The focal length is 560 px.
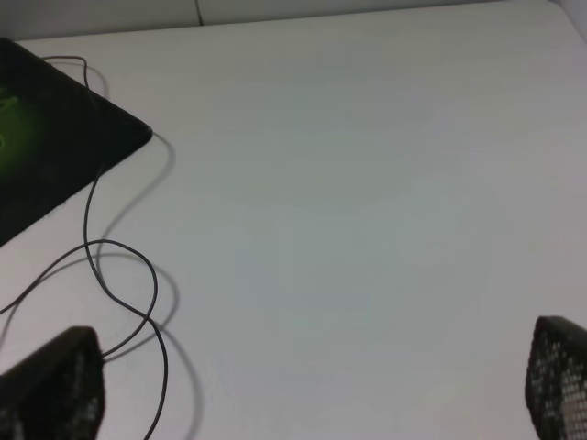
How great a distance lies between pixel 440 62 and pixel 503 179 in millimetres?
179

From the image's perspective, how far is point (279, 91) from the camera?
0.591 metres

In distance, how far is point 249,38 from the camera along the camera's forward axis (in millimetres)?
655

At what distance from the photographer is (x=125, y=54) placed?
642mm

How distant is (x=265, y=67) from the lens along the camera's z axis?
61.8 centimetres

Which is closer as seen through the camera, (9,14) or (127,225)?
(127,225)

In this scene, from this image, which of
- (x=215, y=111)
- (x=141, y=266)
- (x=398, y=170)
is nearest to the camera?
(x=141, y=266)

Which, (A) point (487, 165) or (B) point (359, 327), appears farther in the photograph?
(A) point (487, 165)

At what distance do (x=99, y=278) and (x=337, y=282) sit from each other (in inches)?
7.42

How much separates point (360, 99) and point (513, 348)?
0.969 feet

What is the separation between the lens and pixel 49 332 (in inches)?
16.38

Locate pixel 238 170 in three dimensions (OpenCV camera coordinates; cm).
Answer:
(-5.2, -4.6, 51.6)

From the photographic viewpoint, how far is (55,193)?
0.501m

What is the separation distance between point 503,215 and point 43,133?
17.03 inches

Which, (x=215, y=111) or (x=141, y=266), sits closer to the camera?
(x=141, y=266)

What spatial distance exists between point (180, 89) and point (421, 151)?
0.263 metres

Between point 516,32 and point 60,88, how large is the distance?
0.506 metres

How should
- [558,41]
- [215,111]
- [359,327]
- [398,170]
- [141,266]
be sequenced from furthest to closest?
[558,41] > [215,111] > [398,170] > [141,266] > [359,327]

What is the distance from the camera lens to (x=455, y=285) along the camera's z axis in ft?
1.403

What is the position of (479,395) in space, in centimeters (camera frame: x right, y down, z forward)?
(12.1, 11.6, 37.3)

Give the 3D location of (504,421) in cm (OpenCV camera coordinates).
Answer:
(13.4, 12.9, 36.1)

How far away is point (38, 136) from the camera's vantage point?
545 millimetres

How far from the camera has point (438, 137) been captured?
1.758 ft
